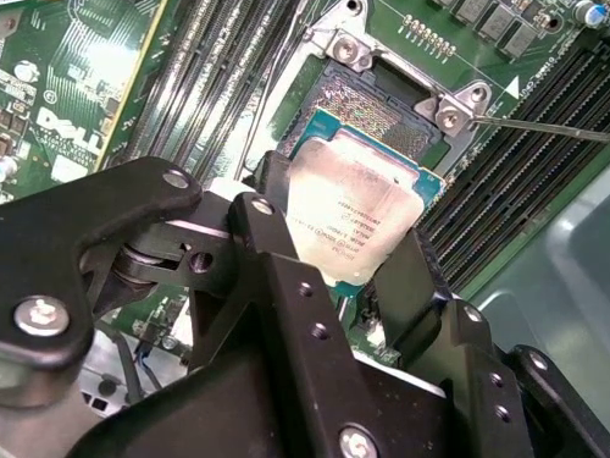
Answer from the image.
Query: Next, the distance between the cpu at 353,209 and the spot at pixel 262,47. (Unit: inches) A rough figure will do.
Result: Roughly 3 in.
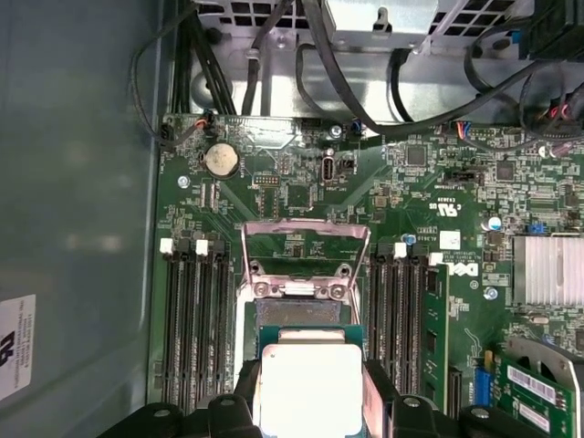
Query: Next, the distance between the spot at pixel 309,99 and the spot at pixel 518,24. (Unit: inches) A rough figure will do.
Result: Roughly 5 in.
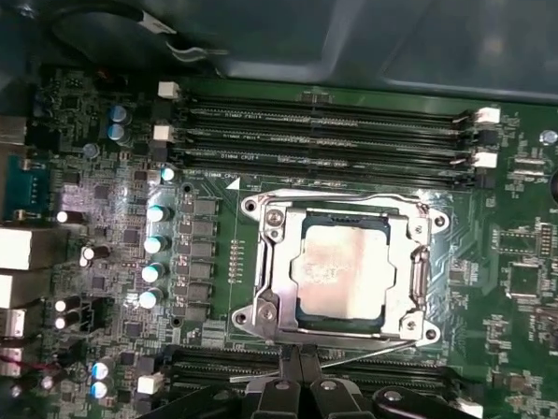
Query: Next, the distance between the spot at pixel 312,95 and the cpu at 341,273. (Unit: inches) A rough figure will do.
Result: Roughly 3 in.
